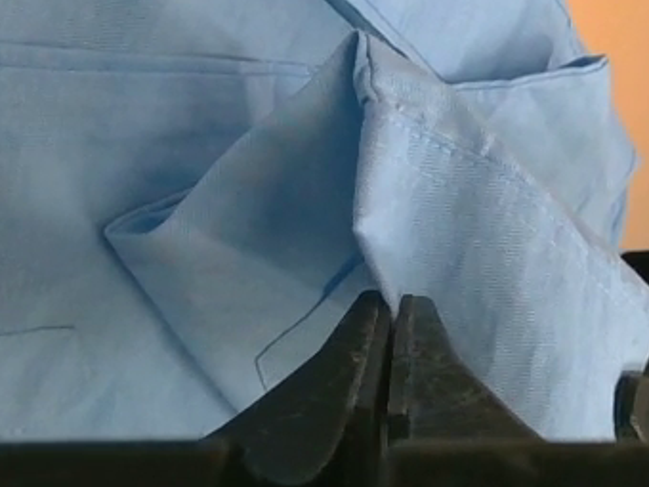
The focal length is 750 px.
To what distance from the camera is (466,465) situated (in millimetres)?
33

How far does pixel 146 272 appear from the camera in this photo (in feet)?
0.600

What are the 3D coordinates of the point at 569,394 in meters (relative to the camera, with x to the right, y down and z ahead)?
(0.053, 0.033, 0.158)

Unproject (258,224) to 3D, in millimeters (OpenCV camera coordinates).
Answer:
(-14, -4, 170)

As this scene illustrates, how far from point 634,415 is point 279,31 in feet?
0.429

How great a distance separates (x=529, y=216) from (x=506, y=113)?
11.9 centimetres

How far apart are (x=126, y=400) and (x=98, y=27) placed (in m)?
0.097

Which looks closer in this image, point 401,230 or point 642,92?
point 401,230

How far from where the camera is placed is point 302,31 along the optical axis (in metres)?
0.203

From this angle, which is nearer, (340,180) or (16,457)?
(16,457)

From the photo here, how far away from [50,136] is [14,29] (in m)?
0.022

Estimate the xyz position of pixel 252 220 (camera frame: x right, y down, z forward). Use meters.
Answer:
(-0.015, -0.005, 0.169)

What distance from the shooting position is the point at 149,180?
181 mm

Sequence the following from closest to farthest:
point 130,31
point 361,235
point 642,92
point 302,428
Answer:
point 302,428 < point 361,235 < point 130,31 < point 642,92

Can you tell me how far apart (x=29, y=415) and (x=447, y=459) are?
166 mm

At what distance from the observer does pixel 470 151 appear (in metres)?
0.151

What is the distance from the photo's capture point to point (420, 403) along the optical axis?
8.9cm

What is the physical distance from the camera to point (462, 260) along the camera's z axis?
151 millimetres

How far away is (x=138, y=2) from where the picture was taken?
0.162m

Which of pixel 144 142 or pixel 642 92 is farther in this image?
pixel 642 92

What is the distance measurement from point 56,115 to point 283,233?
0.170 feet

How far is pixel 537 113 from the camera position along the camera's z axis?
27.7 cm

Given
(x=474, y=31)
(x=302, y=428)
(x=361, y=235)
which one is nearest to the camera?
(x=302, y=428)
